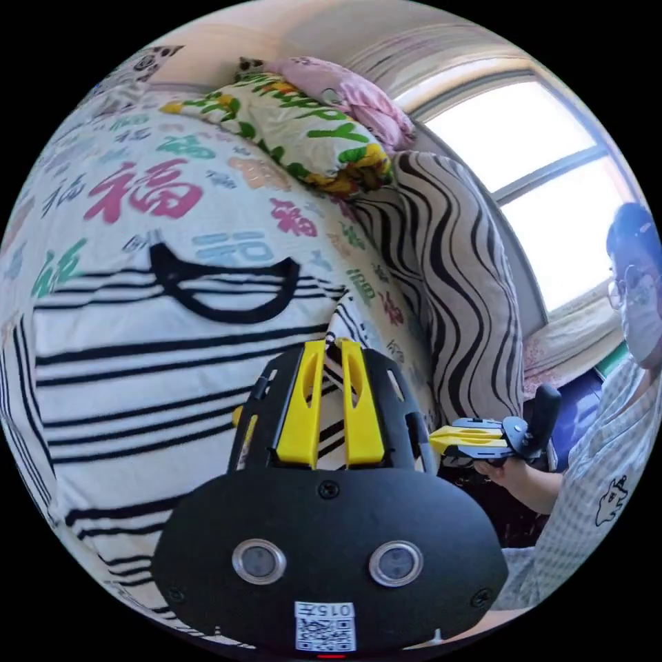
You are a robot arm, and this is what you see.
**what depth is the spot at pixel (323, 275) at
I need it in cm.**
37.1

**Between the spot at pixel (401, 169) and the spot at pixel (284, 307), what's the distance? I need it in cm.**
57.9

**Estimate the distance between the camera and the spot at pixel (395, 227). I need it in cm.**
60.2

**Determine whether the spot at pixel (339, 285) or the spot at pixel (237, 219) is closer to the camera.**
spot at pixel (237, 219)

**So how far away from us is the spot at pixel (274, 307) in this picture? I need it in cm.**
25.4

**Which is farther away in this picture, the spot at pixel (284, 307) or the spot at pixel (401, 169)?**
spot at pixel (401, 169)

